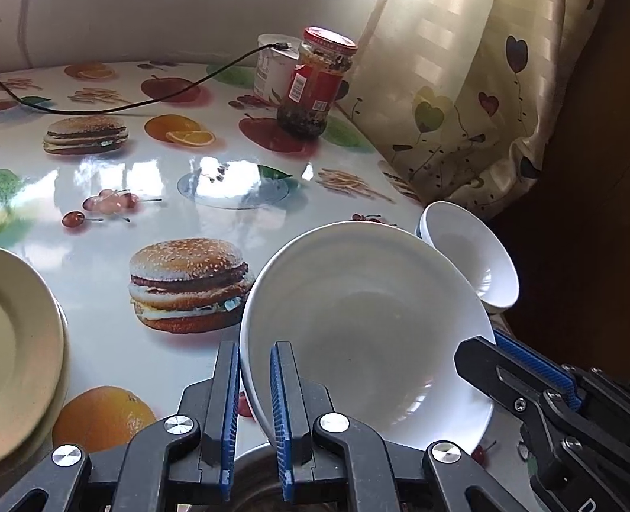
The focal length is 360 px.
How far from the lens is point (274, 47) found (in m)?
0.427

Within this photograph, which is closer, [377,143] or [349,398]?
[349,398]

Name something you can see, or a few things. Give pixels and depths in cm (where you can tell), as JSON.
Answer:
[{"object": "curtain", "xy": [478, 42]}, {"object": "white container", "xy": [271, 65], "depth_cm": 44.1}, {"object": "black cable", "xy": [127, 106]}, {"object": "red-lidded jar", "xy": [316, 80], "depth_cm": 39.1}, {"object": "table", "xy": [147, 196], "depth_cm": 29.0}]

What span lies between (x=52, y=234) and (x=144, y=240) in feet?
0.251

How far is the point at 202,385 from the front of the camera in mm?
92

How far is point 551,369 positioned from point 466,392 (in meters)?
0.041

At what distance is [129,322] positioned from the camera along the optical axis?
0.700ft

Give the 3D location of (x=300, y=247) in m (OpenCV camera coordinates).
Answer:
(-0.006, -0.003, 0.144)

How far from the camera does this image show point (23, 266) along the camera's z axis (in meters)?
0.170

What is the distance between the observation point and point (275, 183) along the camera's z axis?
0.365 metres

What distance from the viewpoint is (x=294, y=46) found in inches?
18.22

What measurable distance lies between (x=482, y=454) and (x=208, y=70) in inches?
23.96

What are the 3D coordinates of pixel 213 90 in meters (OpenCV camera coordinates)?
(-0.137, -0.239, 0.467)

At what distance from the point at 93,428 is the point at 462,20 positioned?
63.9cm

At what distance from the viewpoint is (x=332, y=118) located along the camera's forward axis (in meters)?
0.528

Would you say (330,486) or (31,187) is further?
(31,187)

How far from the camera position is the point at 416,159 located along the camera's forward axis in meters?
0.601
